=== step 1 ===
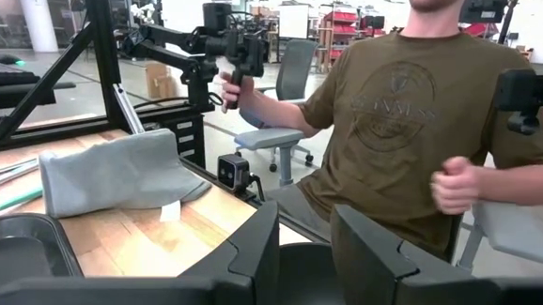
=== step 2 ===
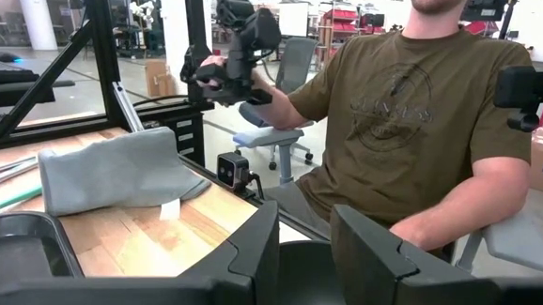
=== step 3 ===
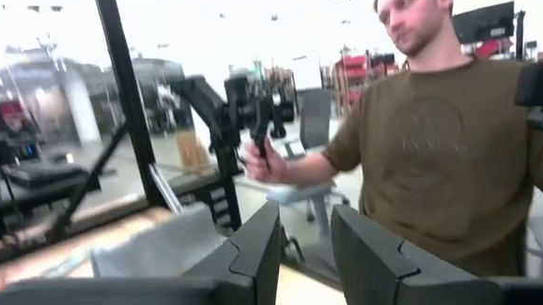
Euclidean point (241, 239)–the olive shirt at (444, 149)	22 in
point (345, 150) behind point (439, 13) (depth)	8 in
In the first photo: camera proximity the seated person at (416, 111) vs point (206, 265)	point (206, 265)
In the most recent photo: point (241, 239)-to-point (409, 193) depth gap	20 in
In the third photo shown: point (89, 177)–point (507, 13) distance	132 in
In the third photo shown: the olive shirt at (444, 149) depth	21 in
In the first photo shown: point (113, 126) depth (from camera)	30 in
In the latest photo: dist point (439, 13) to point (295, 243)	20 in
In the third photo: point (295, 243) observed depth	19 in
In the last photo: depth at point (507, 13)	102 in
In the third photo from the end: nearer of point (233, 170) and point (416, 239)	point (233, 170)
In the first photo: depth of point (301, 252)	10 in
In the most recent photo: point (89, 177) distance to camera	29 in
